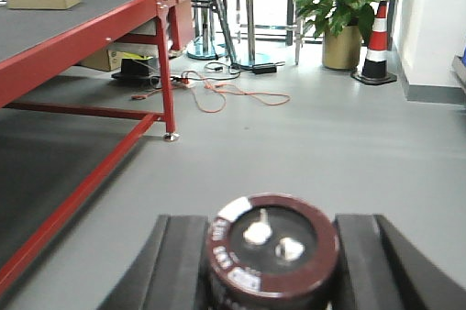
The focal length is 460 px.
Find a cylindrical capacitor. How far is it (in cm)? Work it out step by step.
Location: (271, 242)
Endpoints: (210, 276), (331, 276)
Apparent size = 331 - 210 = 121 px
True size ≈ 2.4 cm
Distance = focal length · true size / apparent size = 460 · 2.4 / 121 = 9.1 cm
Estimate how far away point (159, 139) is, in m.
2.361
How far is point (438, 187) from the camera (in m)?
1.964
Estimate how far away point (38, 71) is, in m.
1.256
